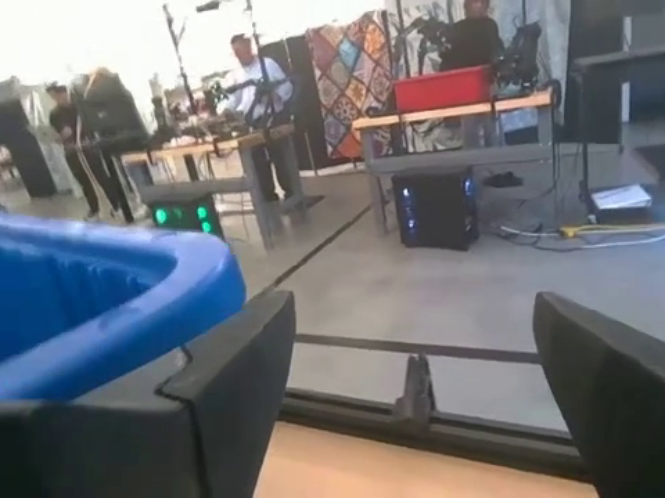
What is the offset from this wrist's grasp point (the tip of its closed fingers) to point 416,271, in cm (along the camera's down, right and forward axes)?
(11.5, 47.7, 250.7)

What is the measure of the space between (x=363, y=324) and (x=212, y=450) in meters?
2.155

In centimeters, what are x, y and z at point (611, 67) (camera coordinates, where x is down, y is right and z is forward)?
(-105.3, 161.1, 243.3)

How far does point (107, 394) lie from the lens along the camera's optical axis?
2.56 inches

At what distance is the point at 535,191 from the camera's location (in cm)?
280.7

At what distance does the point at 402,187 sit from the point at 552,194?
993mm

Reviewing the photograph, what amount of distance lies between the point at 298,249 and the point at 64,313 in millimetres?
3133

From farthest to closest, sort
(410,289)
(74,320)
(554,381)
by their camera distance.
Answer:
(410,289) > (74,320) > (554,381)

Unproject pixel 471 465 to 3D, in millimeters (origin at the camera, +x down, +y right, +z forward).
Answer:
(140, 90, 283)

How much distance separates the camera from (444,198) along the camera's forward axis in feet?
8.922

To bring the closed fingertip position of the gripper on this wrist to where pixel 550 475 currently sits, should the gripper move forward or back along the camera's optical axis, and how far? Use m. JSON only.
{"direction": "forward", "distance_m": 0.156}

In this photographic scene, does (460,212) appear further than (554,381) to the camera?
Yes

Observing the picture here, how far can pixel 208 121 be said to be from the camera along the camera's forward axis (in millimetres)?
3755

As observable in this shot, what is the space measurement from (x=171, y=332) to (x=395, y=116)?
9.730ft

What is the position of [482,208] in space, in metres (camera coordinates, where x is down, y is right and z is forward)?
(-0.276, 1.014, 2.941)

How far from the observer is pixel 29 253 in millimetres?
240

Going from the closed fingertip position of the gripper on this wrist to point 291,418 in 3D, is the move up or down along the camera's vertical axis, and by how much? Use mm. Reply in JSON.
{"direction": "down", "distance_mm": 115}

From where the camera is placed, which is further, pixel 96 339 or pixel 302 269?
pixel 302 269

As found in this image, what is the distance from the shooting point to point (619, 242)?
2406 millimetres

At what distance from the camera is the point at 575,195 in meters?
3.057

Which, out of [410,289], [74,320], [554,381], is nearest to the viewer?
[554,381]

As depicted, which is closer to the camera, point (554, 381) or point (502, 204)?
point (554, 381)

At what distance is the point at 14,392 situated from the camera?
0.097 meters

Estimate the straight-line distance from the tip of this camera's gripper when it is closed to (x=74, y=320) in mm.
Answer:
191

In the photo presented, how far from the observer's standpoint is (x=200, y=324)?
11.9 cm

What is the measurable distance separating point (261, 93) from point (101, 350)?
3.936 metres

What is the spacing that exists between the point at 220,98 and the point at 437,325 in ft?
9.044
